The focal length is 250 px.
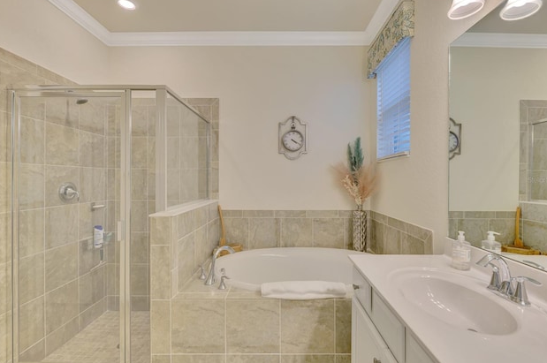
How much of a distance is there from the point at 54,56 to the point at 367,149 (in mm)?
2693

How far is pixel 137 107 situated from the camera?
1.70m

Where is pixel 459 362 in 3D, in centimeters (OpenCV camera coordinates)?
(39, 37, 52)

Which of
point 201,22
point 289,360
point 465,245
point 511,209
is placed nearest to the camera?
point 511,209

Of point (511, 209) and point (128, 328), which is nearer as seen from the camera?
point (511, 209)

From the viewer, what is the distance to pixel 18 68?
165 centimetres

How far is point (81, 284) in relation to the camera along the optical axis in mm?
1779

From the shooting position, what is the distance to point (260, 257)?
228cm

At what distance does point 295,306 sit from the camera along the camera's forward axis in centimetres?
147

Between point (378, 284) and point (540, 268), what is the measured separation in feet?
1.71

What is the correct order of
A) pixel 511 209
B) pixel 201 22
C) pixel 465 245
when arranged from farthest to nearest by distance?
pixel 201 22 → pixel 465 245 → pixel 511 209

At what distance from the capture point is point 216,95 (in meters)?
2.46

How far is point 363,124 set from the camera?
2.44 meters

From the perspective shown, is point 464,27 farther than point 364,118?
No

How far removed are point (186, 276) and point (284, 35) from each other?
88.2 inches

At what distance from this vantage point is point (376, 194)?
231cm

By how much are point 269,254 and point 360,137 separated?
1.41 meters

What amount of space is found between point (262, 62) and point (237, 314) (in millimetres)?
2169

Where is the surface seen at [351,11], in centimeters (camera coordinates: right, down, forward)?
(64, -140, 206)

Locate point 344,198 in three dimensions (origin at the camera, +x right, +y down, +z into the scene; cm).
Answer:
(69, 16, 246)

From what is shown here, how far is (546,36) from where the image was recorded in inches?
31.9

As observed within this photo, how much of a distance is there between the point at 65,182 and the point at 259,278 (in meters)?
1.63

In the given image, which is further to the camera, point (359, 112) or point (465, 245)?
point (359, 112)
